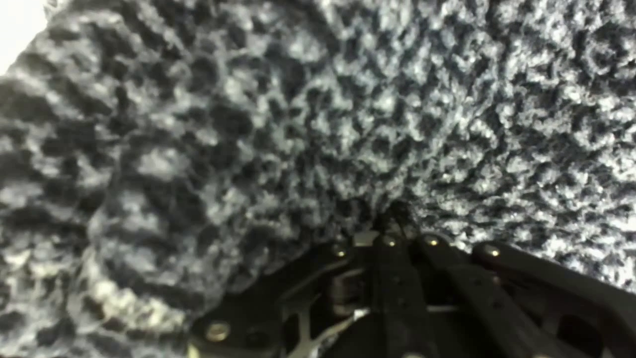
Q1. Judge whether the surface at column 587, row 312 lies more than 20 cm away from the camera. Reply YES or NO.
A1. NO.

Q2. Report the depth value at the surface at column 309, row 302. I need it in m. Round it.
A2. Approximately 0.10 m.

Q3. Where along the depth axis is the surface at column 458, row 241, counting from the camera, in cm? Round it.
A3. It's about 17 cm away.

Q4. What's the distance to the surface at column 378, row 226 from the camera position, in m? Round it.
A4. Maybe 0.15 m.

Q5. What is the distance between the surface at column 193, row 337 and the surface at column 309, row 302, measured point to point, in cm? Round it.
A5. It's about 3 cm.

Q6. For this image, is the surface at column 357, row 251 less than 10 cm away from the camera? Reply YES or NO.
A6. NO.

